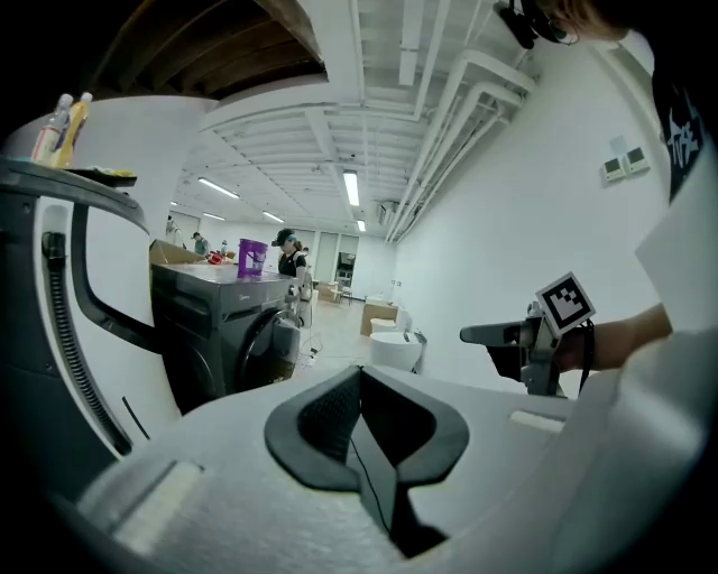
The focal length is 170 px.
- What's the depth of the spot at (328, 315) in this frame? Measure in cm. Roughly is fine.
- 402cm, roughly.
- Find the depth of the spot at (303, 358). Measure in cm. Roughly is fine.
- Roughly 202cm from the viewpoint.
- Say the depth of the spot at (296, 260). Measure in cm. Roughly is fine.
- Around 163cm.
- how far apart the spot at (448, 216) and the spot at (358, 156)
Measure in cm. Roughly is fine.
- I get 154cm.
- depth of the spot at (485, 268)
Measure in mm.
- That's 1093mm.
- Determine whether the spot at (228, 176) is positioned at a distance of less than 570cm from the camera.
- yes
